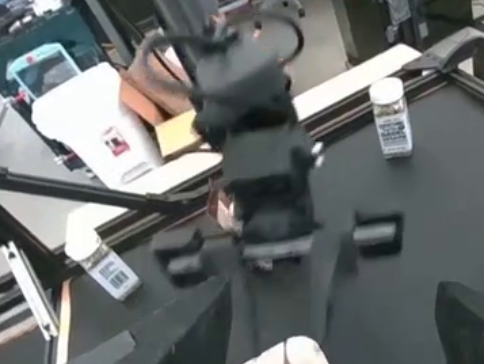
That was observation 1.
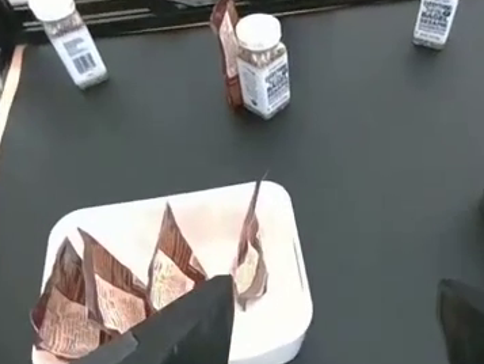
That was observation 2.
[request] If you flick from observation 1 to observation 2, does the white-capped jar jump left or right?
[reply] left
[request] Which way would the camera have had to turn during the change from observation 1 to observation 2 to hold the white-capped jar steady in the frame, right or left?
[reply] left
